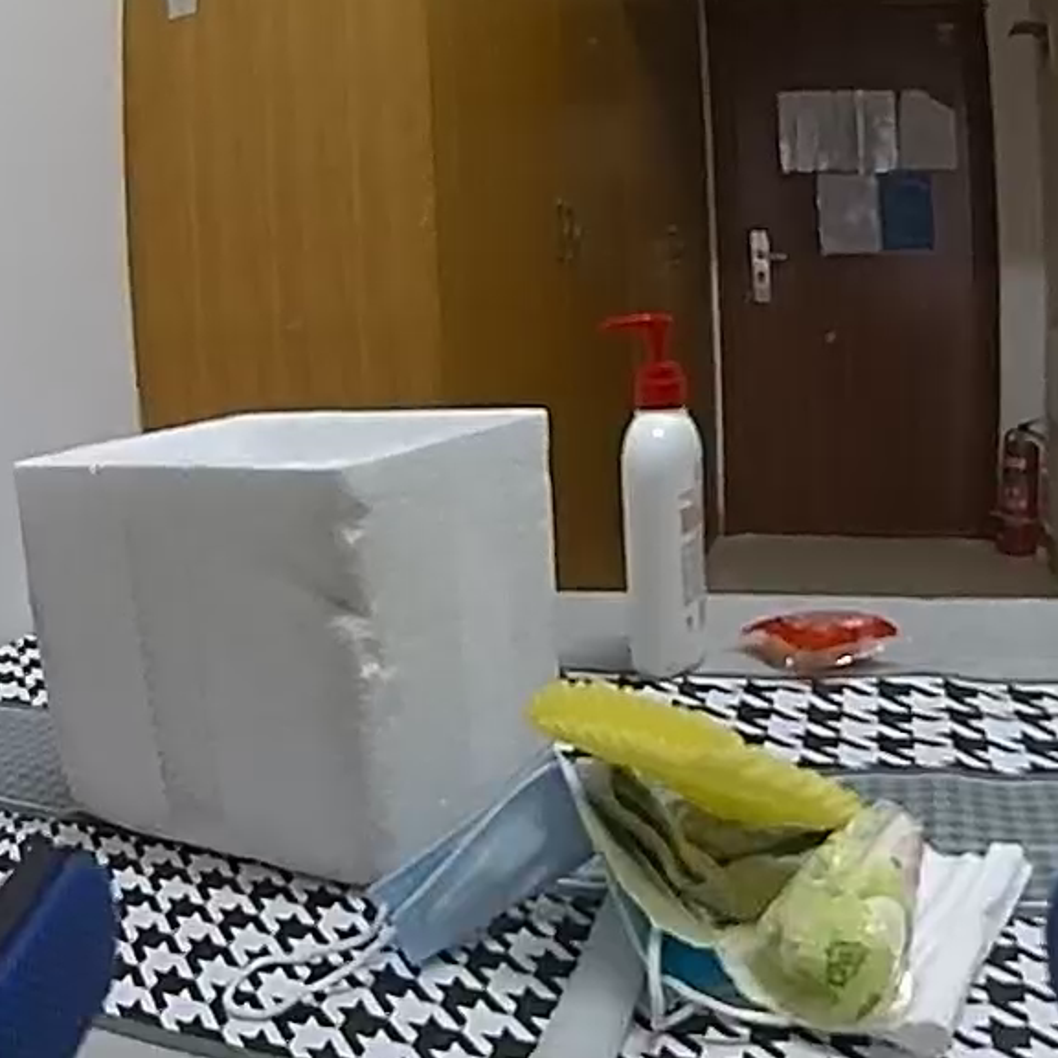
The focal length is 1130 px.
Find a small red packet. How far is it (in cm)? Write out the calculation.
Position in the image: (816, 632)
Opposite edges: (742, 641), (891, 641)
Size in pixels = 891 - 742 = 149 px
Real size ≈ 8.8 cm
Depth = focal length * real size / size in pixels = 1130 * 8.8 / 149 = 66.7 cm
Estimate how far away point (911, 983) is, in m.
0.30
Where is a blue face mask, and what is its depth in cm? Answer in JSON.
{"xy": [483, 873], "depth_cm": 36.5}
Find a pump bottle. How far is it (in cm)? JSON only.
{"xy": [662, 524], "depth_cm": 60.6}
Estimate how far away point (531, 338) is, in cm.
213.1
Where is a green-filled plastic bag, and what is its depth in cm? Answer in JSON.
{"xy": [832, 928], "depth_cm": 30.5}
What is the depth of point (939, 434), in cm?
395.1
